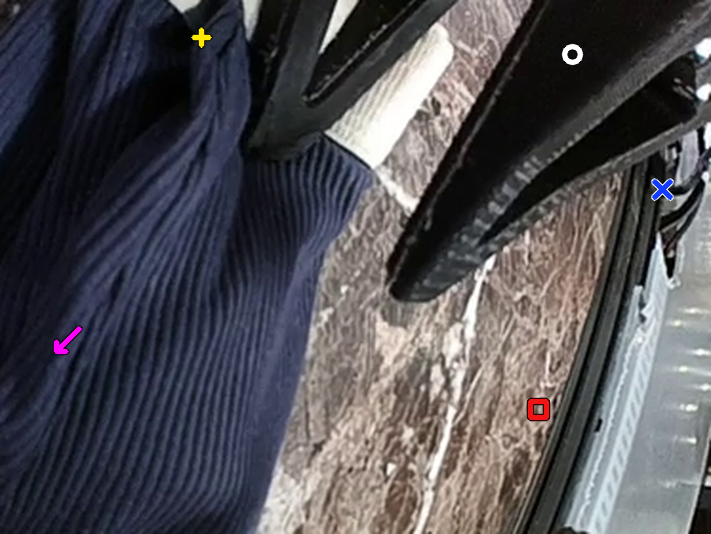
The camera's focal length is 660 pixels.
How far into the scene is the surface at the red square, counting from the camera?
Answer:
26.2 cm
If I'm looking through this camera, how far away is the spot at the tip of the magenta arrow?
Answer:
8.1 cm
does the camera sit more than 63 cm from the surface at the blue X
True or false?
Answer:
False
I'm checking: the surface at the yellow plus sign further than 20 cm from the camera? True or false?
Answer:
False
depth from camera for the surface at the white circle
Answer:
8.0 cm
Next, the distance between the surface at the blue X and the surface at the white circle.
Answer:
39.9 cm
